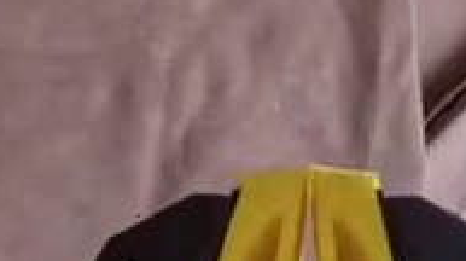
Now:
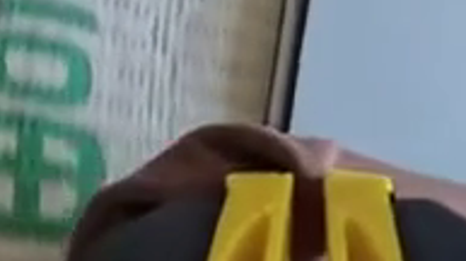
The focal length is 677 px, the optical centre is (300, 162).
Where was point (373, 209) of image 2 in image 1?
moved
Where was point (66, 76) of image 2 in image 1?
out of view
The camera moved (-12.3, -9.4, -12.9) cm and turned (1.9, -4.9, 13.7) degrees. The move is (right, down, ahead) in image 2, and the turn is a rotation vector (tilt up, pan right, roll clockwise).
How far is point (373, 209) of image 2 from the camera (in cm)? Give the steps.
In image 1: it moved, so can't triangulate
Depth ~ 11.0 cm
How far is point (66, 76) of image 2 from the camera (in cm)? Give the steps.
In image 1: out of view, so can't triangulate
Depth ~ 20.1 cm
